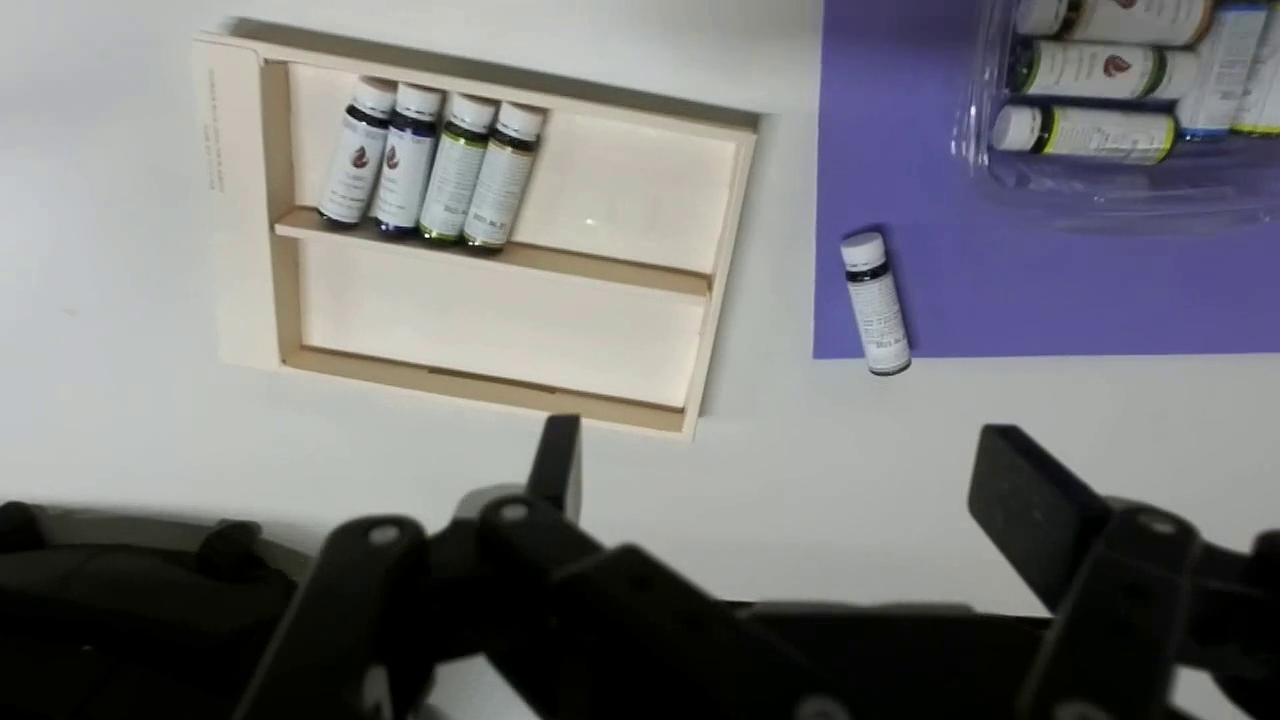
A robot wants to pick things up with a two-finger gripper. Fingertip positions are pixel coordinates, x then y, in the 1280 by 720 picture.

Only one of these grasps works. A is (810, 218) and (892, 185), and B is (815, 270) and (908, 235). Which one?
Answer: B

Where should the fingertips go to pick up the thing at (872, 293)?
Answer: [[832, 311], [913, 290]]

